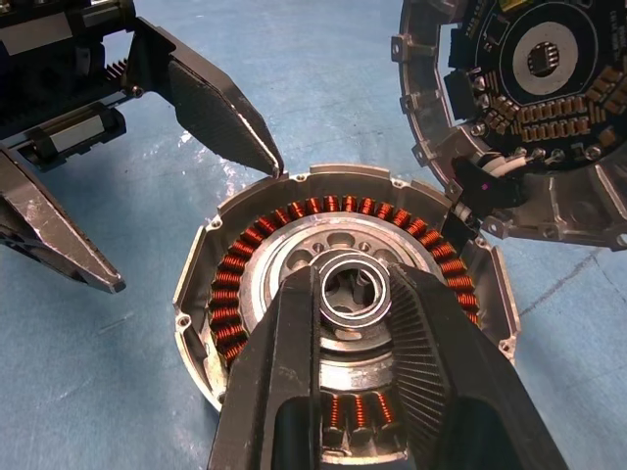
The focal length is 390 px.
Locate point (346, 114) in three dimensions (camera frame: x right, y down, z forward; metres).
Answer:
(0.021, -0.070, 0.220)

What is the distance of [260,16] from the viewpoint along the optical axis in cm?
30.7

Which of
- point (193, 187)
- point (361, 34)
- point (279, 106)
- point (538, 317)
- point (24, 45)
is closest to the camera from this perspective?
point (24, 45)

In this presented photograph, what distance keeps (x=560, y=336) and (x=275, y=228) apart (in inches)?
4.18

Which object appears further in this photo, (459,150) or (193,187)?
(193,187)

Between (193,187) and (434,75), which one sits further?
(193,187)

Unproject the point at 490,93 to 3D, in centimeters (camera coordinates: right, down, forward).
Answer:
(5.0, -3.9, 10.6)

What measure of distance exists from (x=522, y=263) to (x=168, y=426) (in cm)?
14.1

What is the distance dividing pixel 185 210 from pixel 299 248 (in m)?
0.07

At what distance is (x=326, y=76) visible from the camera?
9.69 inches

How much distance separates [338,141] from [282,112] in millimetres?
42

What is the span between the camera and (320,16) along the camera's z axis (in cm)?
30.6

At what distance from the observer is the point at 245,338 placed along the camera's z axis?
4.21 inches

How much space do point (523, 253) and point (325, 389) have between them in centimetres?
10.8

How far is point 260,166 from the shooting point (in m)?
0.13

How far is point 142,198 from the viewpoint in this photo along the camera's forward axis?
17.7cm

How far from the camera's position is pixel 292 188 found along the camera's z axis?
0.14m

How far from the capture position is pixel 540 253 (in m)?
0.16

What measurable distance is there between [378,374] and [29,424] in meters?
0.11

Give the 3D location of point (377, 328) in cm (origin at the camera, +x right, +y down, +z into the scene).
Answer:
(1.7, 2.3, 9.7)

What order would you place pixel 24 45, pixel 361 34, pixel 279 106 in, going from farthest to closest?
1. pixel 361 34
2. pixel 279 106
3. pixel 24 45

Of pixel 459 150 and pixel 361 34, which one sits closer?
pixel 459 150

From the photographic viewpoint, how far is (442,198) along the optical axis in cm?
12.9
